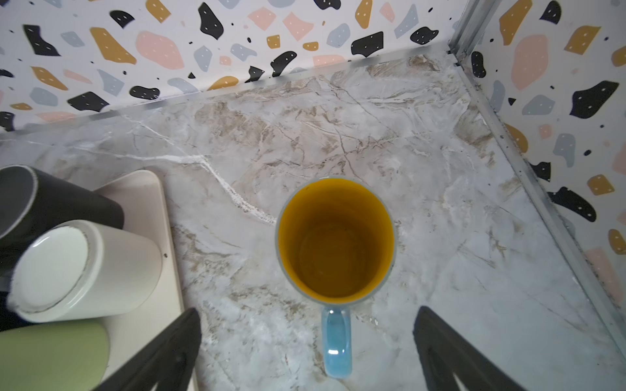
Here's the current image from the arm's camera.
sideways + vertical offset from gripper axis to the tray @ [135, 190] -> left 24.7 cm and down 4.7 cm
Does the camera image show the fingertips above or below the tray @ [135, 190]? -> below
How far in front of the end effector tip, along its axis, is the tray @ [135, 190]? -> about 21.5 cm
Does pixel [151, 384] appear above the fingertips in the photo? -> no
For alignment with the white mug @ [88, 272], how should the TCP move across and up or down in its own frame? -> left 19.1 cm and down 5.2 cm
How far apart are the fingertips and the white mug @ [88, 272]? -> about 21.2 cm
